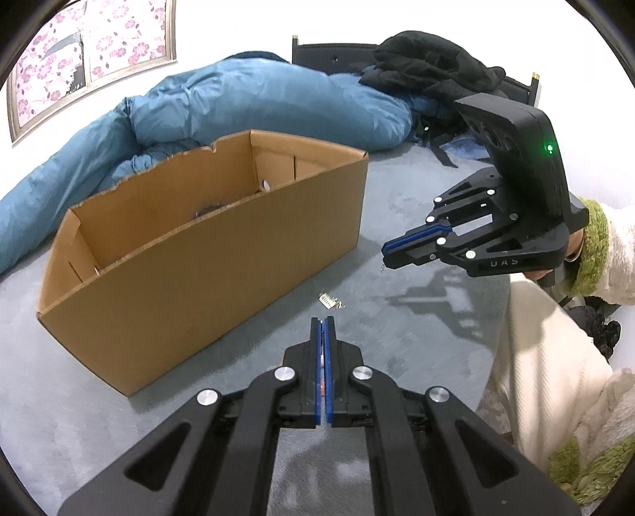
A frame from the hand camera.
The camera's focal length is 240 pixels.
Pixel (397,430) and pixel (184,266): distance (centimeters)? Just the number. 13.6
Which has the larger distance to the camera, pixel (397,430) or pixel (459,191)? pixel (459,191)
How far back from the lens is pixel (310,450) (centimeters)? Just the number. 12.7
